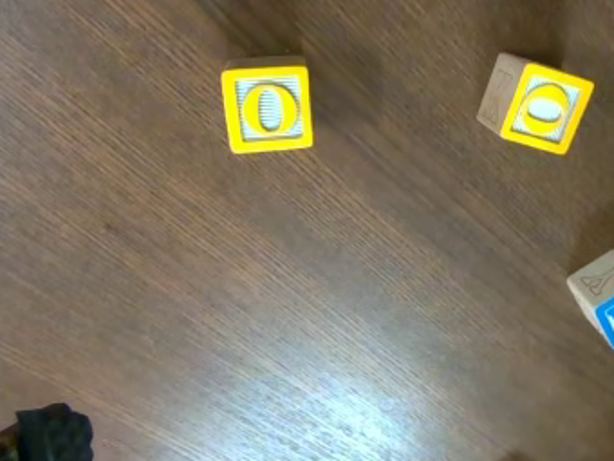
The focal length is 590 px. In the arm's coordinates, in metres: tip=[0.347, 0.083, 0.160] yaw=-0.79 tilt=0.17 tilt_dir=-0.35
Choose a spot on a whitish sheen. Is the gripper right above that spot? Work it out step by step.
Whitish sheen: at (251, 416)
Where the gripper would land: (316, 156)
Offset right in the picture ≈ -0.038 m
Offset up in the picture ≈ -0.137 m
Picture right, in the arm's axes = (cos(yaw), sin(yaw)) = (cos(-0.79), sin(-0.79)) = (0.704, -0.710)
Picture up, in the arm's axes = (-sin(yaw), cos(yaw)) = (0.710, 0.704)
Move = offset right × picture right + offset up × picture up = -0.038 × (0.704, -0.710) + (-0.137) × (0.710, 0.704) = (-0.124, -0.069) m
Goal = tip + move = (0.347, 0.083) + (-0.124, -0.069) = (0.223, 0.014) m
Distance to move = √((-0.124)² + (-0.069)²) = 0.142 m
Lined up (within 0.02 m)? 0.142 ≥ 0.02, so no
